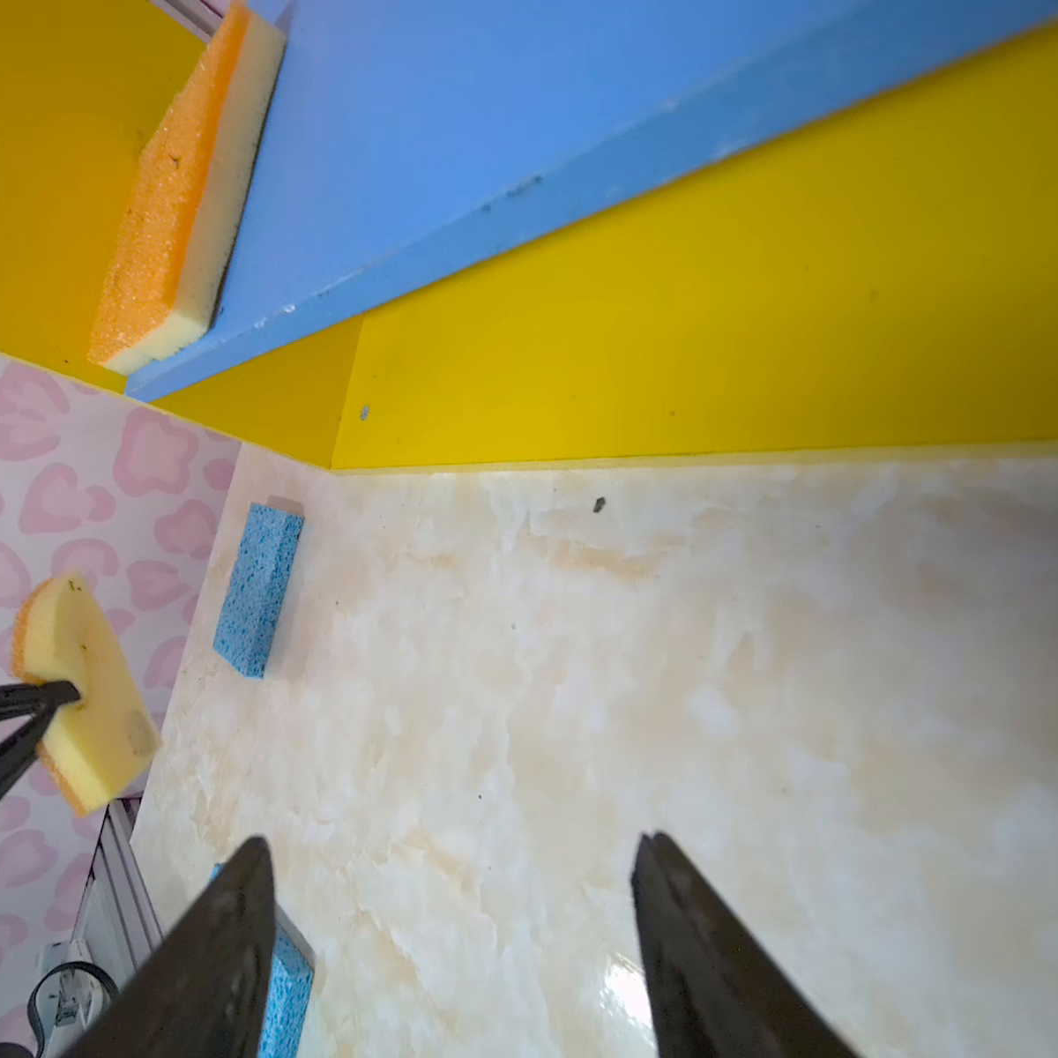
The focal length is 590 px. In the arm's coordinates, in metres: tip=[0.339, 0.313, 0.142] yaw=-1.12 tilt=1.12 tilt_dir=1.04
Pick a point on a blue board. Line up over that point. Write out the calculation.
Blue board: at (465, 122)
Spot straight below the gripper: (779, 830)
Offset right in the image: about 0.024 m (measured parallel to the ground, though from here the point appears left of the landing spot)
Offset up in the image: about 0.123 m
Image right, in the arm's axes = (cos(yaw), sin(yaw)) = (cos(-1.12), sin(-1.12)) = (0.436, -0.900)
Image up, in the arm's axes = (-sin(yaw), cos(yaw)) = (0.900, 0.436)
Move = offset right * image right + offset up * image up = 0.024 * (0.436, -0.900) + 0.123 * (0.900, 0.436) = (0.121, 0.032) m
Goal = tip + move = (0.339, 0.313) + (0.121, 0.032) = (0.460, 0.345) m
Length of the move = sqrt(0.121^2 + 0.032^2) = 0.125 m
Lined up already (within 0.02 m)? 0.125 >= 0.02, so no
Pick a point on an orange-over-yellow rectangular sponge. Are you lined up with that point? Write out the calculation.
Orange-over-yellow rectangular sponge: at (200, 152)
Spot straight below the gripper: (779, 830)
Offset right in the image: about -0.093 m
Offset up in the image: about 0.213 m
Image right, in the arm's axes = (cos(yaw), sin(yaw)) = (cos(-1.12), sin(-1.12)) = (0.436, -0.900)
Image up, in the arm's axes = (-sin(yaw), cos(yaw)) = (0.900, 0.436)
Move = offset right * image right + offset up * image up = -0.093 * (0.436, -0.900) + 0.213 * (0.900, 0.436) = (0.151, 0.177) m
Goal = tip + move = (0.339, 0.313) + (0.151, 0.177) = (0.490, 0.490) m
Length of the move = sqrt(0.151^2 + 0.177^2) = 0.233 m
Lined up (within 0.02 m)? 0.233 >= 0.02, so no
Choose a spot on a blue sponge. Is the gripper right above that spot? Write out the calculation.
Blue sponge: at (247, 622)
Spot straight below the gripper: (779, 830)
Offset right in the image: about -0.354 m
Offset up in the image: about 0.121 m
Image right, in the arm's axes = (cos(yaw), sin(yaw)) = (cos(-1.12), sin(-1.12)) = (0.436, -0.900)
Image up, in the arm's axes = (-sin(yaw), cos(yaw)) = (0.900, 0.436)
Move = offset right * image right + offset up * image up = -0.354 * (0.436, -0.900) + 0.121 * (0.900, 0.436) = (-0.045, 0.371) m
Goal = tip + move = (0.339, 0.313) + (-0.045, 0.371) = (0.294, 0.684) m
Length of the move = sqrt((-0.045)^2 + 0.371^2) = 0.374 m
Lined up (within 0.02 m)? 0.374 >= 0.02, so no
